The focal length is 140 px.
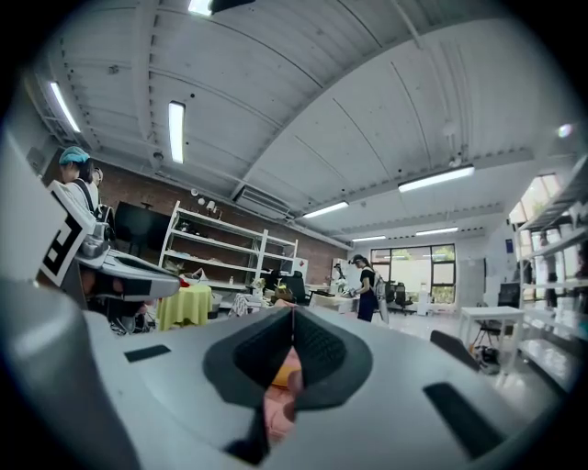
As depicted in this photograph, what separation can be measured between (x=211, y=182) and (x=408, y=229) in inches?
226.12

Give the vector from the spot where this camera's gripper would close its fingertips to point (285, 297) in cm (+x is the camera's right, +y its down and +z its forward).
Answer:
(-13.6, 74.5, 159.2)

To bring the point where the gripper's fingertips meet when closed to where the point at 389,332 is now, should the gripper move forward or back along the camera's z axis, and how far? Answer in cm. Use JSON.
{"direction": "back", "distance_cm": 4.7}

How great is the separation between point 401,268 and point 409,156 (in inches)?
171.49

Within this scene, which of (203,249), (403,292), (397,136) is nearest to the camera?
(397,136)

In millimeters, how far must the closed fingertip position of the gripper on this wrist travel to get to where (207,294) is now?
1748

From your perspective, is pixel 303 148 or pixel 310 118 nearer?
pixel 310 118

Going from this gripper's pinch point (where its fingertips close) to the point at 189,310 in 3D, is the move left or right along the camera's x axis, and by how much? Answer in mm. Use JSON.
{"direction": "left", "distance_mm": 1157}

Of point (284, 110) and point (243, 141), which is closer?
point (284, 110)

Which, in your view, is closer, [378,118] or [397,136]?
[378,118]

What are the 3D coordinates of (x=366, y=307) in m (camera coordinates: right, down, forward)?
(1.111, 1.147, 1.932)

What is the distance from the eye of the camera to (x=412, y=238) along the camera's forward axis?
4.263m

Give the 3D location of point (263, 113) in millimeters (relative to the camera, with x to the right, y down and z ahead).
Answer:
(-424, -1577, 1409)

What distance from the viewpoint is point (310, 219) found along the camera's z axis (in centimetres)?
471.5

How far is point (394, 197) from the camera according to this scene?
105.54 inches

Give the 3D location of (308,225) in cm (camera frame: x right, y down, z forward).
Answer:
(45.1, -40.8, 521.0)

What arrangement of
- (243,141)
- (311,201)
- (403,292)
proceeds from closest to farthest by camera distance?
(243,141) < (311,201) < (403,292)

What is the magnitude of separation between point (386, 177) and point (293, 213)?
276.2 cm

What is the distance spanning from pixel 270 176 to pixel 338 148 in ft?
4.929

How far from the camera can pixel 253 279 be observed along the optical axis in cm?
338.1

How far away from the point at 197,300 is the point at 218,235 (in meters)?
2.203

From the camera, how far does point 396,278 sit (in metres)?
4.475

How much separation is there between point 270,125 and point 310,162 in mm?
896

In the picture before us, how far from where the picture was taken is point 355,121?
135.8cm

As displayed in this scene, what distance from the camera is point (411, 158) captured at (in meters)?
1.609

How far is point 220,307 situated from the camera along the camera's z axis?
8.033 feet

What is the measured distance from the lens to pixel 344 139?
1.650 meters
